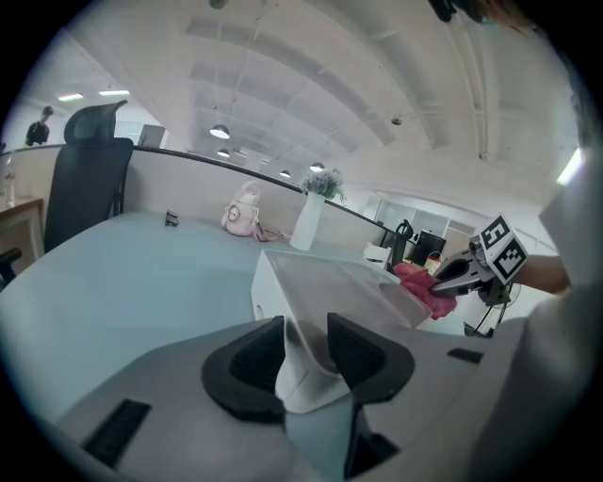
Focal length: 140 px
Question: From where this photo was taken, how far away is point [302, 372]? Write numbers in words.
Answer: eight centimetres

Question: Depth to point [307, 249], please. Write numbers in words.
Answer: sixty centimetres

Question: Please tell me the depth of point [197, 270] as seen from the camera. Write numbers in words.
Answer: twenty-four centimetres

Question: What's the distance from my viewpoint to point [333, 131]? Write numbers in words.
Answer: three hundred forty-three centimetres

